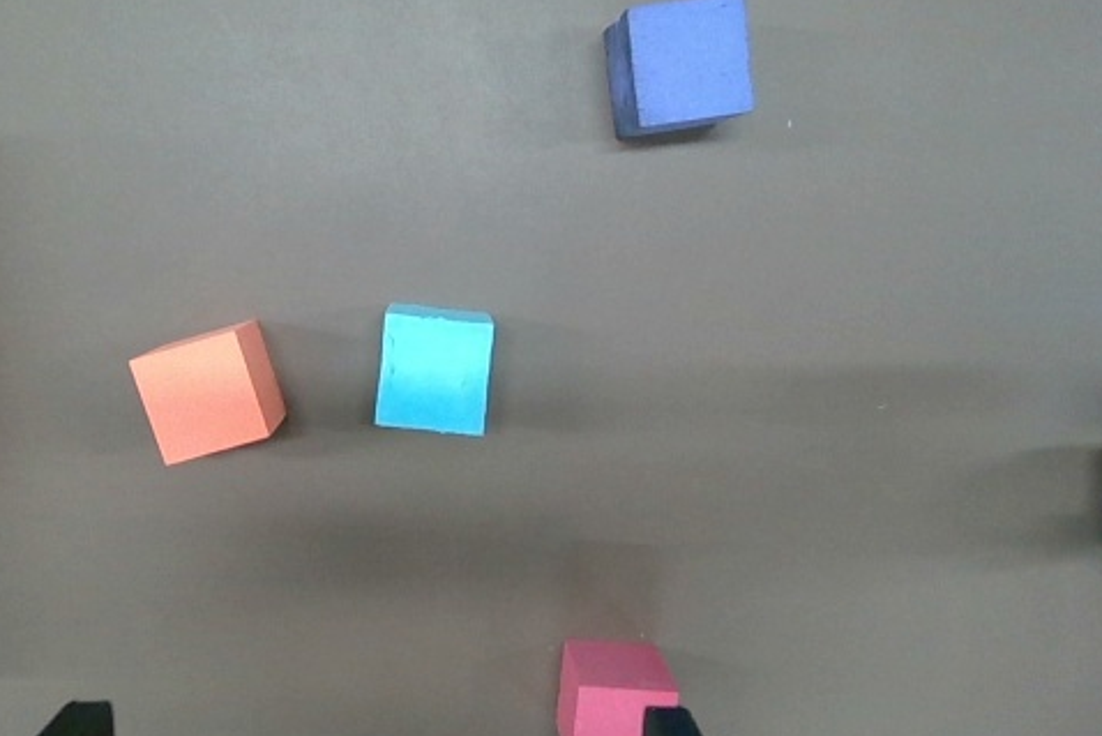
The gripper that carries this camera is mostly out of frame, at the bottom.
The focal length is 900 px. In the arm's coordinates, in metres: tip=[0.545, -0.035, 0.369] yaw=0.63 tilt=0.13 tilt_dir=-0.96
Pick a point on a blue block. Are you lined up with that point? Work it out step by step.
Blue block: pixel (439, 349)
Where the gripper would land: (420, 377)
Gap right in the image: about 0.010 m
Gap up in the image: about 0.014 m
Image right, in the arm's axes = (cos(yaw), sin(yaw)) = (cos(0.63), sin(0.63)) = (0.808, 0.589)
Image up, in the arm's axes = (-sin(yaw), cos(yaw)) = (-0.589, 0.808)
Move = gap right * image right + gap up * image up = 0.010 * (0.808, 0.589) + 0.014 * (-0.589, 0.808) = (0.000, 0.017) m
Target = tip + move = (0.545, -0.035) + (0.000, 0.017) = (0.545, -0.018) m
Length of the move = sqrt(0.000^2 + 0.017^2) = 0.017 m
Lined up (within 0.02 m)? 0.017 < 0.02, so yes
